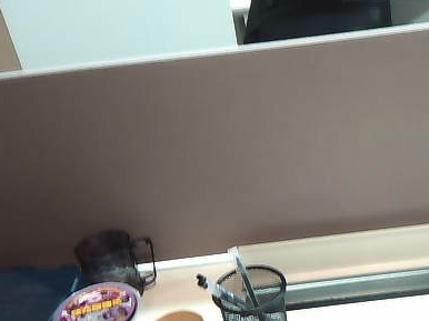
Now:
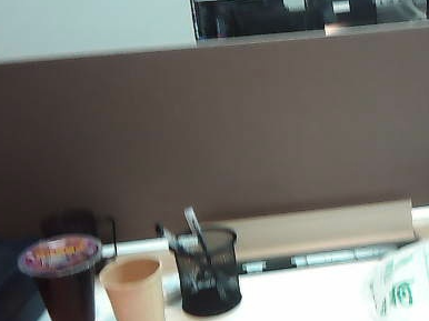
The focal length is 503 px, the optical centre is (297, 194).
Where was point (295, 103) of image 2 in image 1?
[348, 115]
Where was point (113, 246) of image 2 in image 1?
[152, 264]
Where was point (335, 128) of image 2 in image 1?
[393, 140]
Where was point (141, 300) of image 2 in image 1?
out of view
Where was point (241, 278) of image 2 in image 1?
[290, 314]
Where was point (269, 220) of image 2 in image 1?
[318, 241]
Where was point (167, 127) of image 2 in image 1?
[204, 144]
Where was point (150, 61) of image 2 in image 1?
[184, 74]
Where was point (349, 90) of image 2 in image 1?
[412, 99]
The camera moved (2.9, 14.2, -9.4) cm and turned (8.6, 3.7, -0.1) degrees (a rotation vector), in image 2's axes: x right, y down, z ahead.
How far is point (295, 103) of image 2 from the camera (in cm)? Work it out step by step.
In image 1: (348, 115)
Lens distortion: small
With the camera's turn undone = (348, 115) rotated by (-8.6, -3.7, 0.1) degrees = (315, 191)
Shift in y = 191 - 103 = 88 px
Pixels from centre = 191 - 194 = -3 px
Depth = (focal length * move down - pixels from centre * move ahead) / shift = (503 * 14.2 - (-3) * (-9.4)) / 88 = (7142.6 - 28.2) / 88 = 7114.4 / 88 = 80.8 cm
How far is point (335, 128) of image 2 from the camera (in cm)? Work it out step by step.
In image 1: (393, 140)
Lens distortion: small
With the camera's turn undone = (393, 140) rotated by (-8.6, -3.7, 0.1) degrees = (359, 216)
Shift in y = 216 - 128 = 88 px
Pixels from centre = 216 - 194 = 22 px
Depth = (focal length * move down - pixels from centre * move ahead) / shift = (503 * 14.2 - 22 * (-9.4)) / 88 = (7142.6 - (-206.8)) / 88 = 7349.4 / 88 = 83.5 cm
